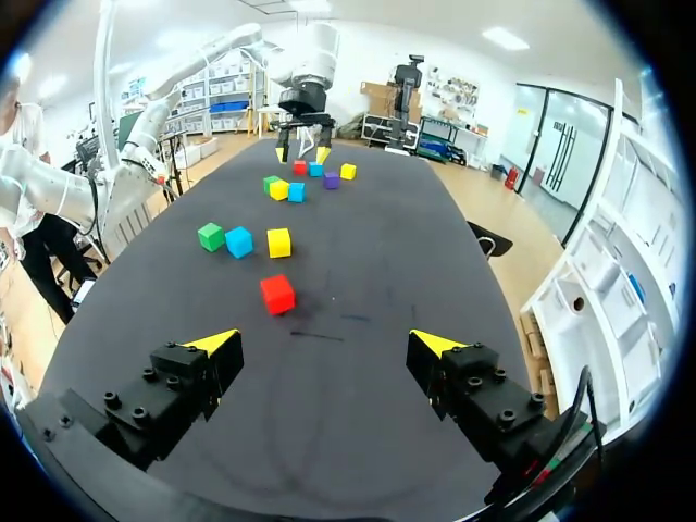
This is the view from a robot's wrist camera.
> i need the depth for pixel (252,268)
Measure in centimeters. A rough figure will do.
31 cm.
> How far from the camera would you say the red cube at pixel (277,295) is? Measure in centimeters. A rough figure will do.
I'd say 24 cm.
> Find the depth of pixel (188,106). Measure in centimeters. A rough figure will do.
About 356 cm from the camera.
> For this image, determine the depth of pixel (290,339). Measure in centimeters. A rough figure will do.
It's roughly 24 cm from the lens.
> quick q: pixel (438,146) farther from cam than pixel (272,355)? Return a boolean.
True
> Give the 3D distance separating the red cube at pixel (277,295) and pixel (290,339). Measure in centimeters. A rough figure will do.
That's roughly 5 cm.
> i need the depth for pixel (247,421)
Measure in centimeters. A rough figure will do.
Its depth is about 16 cm.
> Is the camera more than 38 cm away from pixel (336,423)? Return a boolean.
False
